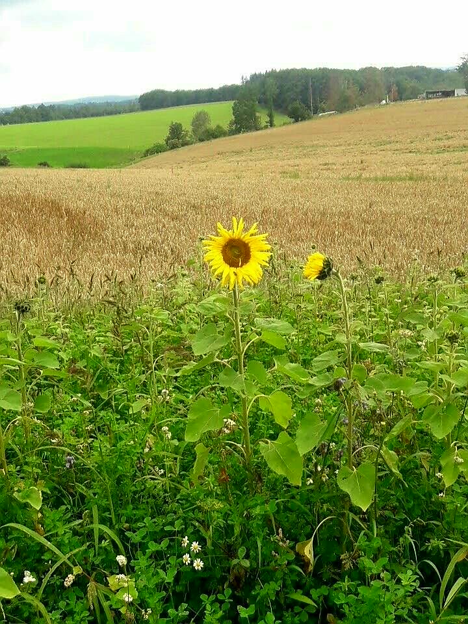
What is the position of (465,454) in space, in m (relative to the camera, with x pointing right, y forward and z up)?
(0.95, 2.43, -0.58)

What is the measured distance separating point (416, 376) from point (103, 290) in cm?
388

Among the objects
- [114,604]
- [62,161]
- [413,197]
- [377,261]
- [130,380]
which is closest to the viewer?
[114,604]

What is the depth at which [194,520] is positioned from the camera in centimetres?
254

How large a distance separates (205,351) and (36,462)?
1111mm

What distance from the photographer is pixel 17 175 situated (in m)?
27.6

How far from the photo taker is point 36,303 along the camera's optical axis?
4.71m

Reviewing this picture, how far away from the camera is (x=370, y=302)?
17.4 ft

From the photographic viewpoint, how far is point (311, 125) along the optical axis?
7200cm

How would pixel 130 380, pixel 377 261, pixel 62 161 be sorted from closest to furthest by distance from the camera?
pixel 130 380
pixel 377 261
pixel 62 161

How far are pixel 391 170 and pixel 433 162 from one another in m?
3.77

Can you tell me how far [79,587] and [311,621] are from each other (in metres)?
0.92

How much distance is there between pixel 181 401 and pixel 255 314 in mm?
731

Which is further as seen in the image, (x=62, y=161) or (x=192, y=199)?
(x=62, y=161)

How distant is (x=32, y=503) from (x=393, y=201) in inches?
556

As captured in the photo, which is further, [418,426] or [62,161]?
[62,161]

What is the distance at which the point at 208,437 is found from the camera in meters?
2.99

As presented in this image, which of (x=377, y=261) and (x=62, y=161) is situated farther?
(x=62, y=161)

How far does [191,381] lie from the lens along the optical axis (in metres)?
4.06

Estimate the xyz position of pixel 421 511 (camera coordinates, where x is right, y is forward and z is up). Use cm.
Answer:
(83, 261, -88)

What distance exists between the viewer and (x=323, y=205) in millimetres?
14781

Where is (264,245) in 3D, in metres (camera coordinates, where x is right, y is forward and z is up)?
(0.13, 2.58, 0.29)

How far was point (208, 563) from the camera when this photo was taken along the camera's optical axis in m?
2.40
